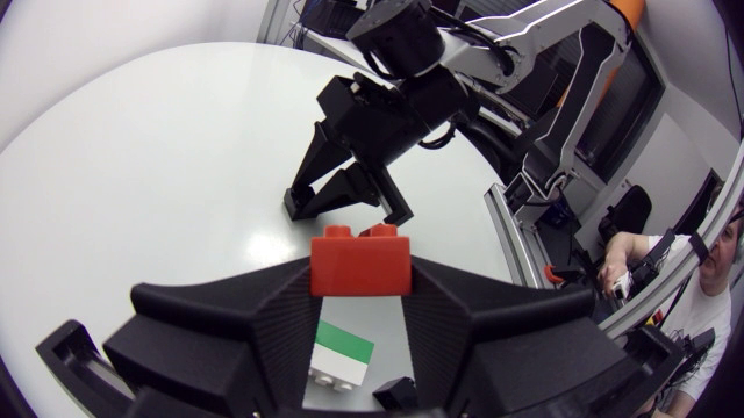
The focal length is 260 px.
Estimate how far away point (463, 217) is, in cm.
41.2
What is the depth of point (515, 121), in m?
1.515
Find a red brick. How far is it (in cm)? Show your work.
Location: (360, 265)
Endpoints: (309, 260), (410, 260)
Size in pixels = 410 - 309 = 101 px
Real size ≈ 3.3 cm
Depth = focal length × real size / size in pixels = 260 × 3.3 / 101 = 8.5 cm
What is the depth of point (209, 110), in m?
0.365
